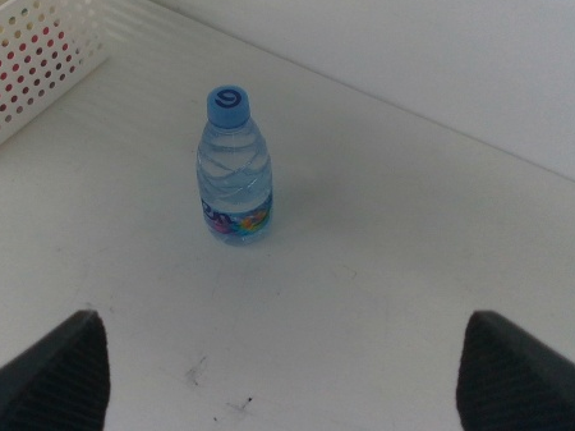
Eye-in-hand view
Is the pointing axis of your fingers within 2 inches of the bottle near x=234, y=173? No.
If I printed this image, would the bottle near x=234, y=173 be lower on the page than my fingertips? No.
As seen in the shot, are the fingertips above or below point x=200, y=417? In the shot, the fingertips are above point x=200, y=417.
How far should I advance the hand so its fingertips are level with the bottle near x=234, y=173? 13.2 inches ahead.
